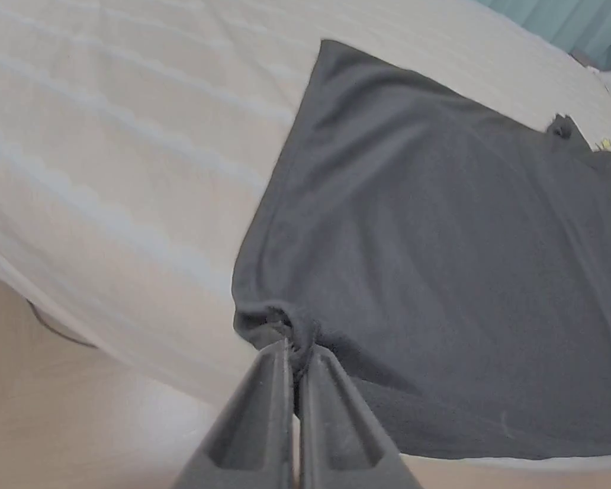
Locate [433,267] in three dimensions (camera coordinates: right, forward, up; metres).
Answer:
(0.094, 0.222, -0.019)

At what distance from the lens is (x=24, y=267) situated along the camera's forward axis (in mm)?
202

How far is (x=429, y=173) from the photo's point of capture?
0.269m

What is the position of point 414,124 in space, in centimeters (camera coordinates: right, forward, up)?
(11.7, 30.1, 12.4)

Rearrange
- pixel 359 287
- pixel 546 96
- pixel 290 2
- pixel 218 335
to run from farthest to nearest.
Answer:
pixel 546 96 > pixel 290 2 > pixel 359 287 > pixel 218 335

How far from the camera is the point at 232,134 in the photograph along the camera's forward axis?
9.33 inches

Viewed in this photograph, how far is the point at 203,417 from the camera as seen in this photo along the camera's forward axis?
0.505 metres

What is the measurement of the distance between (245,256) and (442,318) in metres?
0.133

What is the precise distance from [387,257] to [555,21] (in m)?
1.917

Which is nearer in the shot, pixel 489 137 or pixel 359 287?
pixel 359 287

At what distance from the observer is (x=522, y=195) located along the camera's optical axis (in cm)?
29.7

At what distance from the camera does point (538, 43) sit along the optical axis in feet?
2.829

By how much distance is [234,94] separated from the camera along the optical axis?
261 millimetres

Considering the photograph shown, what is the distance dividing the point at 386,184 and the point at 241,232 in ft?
0.408

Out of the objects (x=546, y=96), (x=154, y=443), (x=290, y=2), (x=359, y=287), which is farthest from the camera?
(x=546, y=96)

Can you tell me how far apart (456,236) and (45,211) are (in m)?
0.314

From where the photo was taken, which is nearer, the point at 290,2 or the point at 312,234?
the point at 312,234

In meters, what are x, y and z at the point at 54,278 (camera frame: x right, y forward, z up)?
(-0.187, 0.192, -0.032)

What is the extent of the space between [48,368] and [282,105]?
0.611 m

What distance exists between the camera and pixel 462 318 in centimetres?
19.7

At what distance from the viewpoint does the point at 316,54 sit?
333 mm

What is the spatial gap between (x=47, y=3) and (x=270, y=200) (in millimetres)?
451

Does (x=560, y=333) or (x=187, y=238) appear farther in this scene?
(x=560, y=333)
